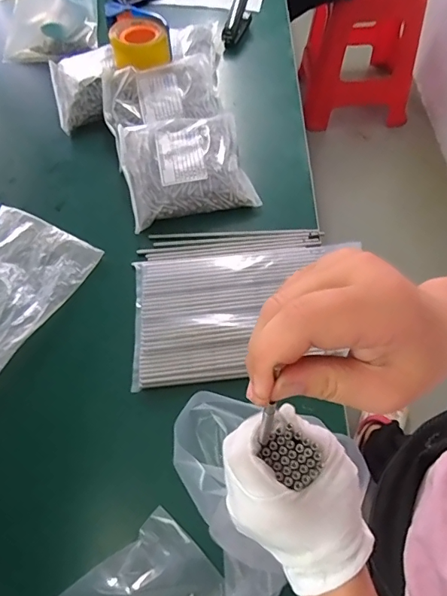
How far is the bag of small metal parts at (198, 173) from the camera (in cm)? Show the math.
Endpoints: (121, 170), (237, 144)
Real size ≈ 19.3 cm
Apparent size = sqrt((237 - 121)^2 + (170 - 144)^2) = 119 px
Focal length ≈ 450 px
Distance = focal length * real size / apparent size = 450 * 19.3 / 119 = 73.0 cm
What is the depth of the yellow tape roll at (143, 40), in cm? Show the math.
Endpoints: (110, 43), (169, 43)
Real size ≈ 10.7 cm
Apparent size = 169 - 110 = 59 px
Distance = focal length * real size / apparent size = 450 * 10.7 / 59 = 81.6 cm
